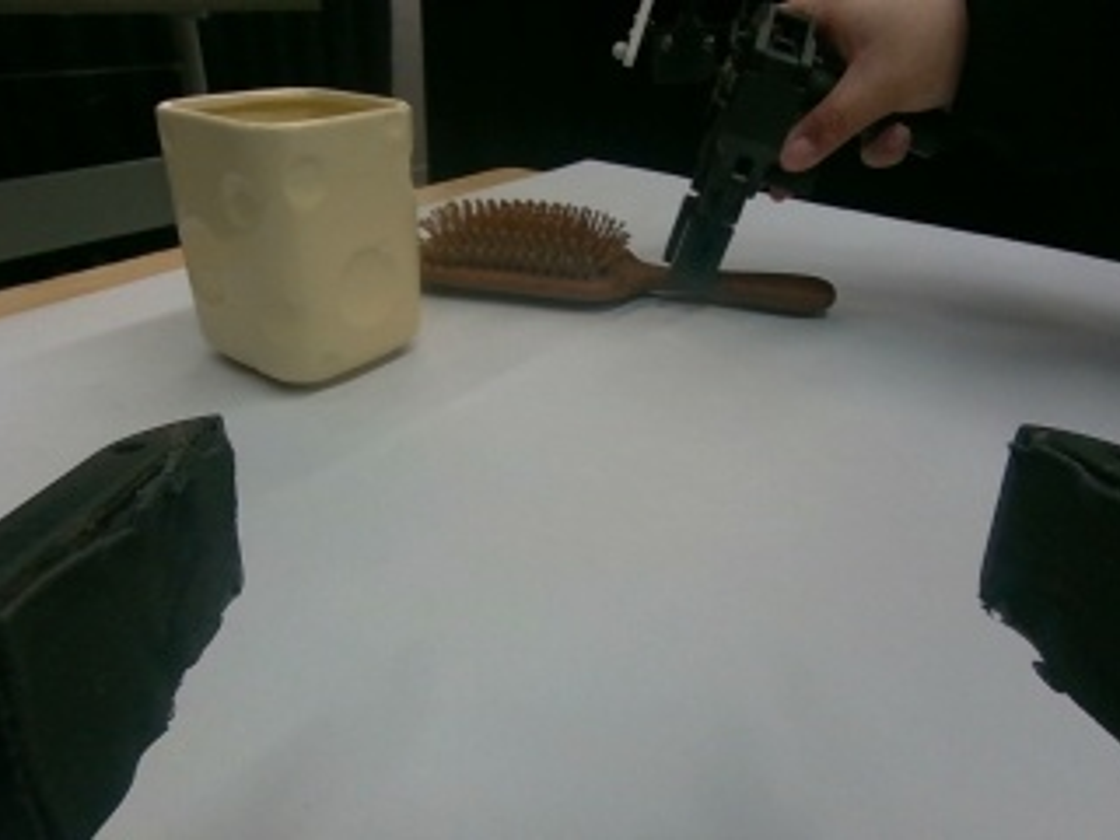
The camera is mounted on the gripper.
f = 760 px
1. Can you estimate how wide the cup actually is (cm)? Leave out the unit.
9.6
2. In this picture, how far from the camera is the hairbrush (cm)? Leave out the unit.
40.3
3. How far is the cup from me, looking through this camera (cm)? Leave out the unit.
27.6
